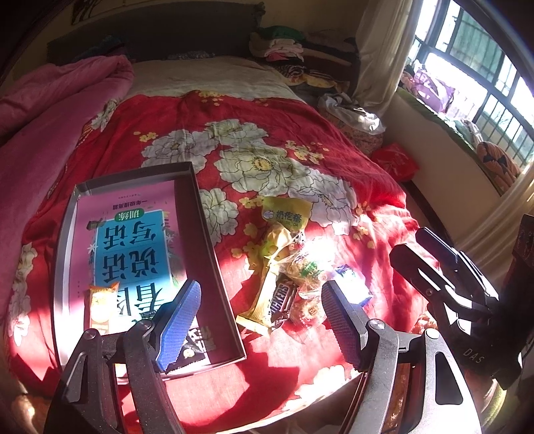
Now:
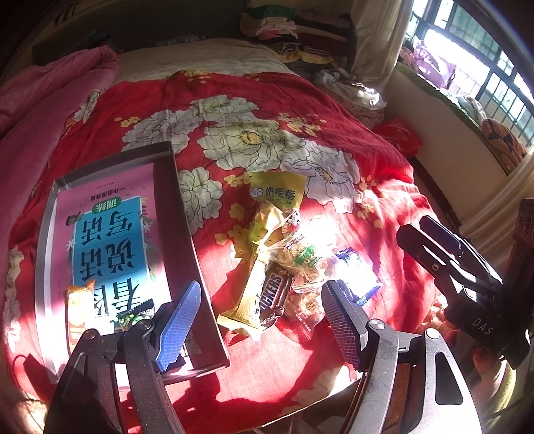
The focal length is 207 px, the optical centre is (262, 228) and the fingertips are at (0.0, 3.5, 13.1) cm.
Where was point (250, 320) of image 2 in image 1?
[264, 320]
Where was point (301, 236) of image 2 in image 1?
[307, 253]
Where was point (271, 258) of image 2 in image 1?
[280, 270]
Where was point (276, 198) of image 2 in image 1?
[285, 220]
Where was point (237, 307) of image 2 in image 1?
[253, 309]
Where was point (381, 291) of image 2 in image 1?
[372, 301]
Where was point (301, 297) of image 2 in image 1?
[305, 304]
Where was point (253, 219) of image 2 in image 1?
[265, 237]
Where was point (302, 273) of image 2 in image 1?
[307, 283]
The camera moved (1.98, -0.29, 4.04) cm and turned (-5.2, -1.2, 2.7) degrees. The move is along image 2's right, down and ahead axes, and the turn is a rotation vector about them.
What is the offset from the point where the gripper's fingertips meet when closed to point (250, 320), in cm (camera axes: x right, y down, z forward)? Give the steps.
In image 1: (264, 320)
Lens distortion: small
Corrected for the turn = (264, 320) rotated by (5.2, 1.2, -2.7) degrees = (272, 298)
Shift in x = 272 - 250 = 22 px
Pixels from centre = 272 - 262 = 10 px
Depth = (focal length × move right - pixels from centre × move ahead) / shift = (207 × 1.98 - 10 × 4.04) / 22 = (409.86 - 40.4) / 22 = 369.46 / 22 = 16.8 cm
Right of the camera ≈ -1.1 cm
Down from the camera ≈ 8.0 cm
Offset = (right, down, depth) - fingertips = (-1.1, 8.0, 16.8) - (0.0, 3.5, 13.1) = (-1.1, 4.5, 3.7) cm
Is that point where the fingertips would close? no
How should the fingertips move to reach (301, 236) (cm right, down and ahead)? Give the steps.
In image 1: (307, 253)
Lens distortion: small
Corrected for the turn = (307, 253) rotated by (5.2, 1.2, -2.7) degrees = (312, 232)
Shift in x = 312 - 301 = 11 px
Pixels from centre = 312 - 262 = 50 px
Depth = (focal length × move right - pixels from centre × move ahead) / shift = (207 × 1.98 - 50 × 4.04) / 11 = (409.86 - 202) / 11 = 207.86 / 11 = 18.9 cm
Right of the camera = (x - centre x) × depth / focal length = (301 - 262) × 18.9 / 207 = 3.6 cm
Down from the camera = (y - centre y) × depth / focal length = (236 - 228) × 18.9 / 207 = 0.7 cm
Offset = (right, down, depth) - fingertips = (3.6, 0.7, 18.9) - (0.0, 3.5, 13.1) = (3.6, -2.8, 5.8) cm
Is that point where the fingertips would close? no
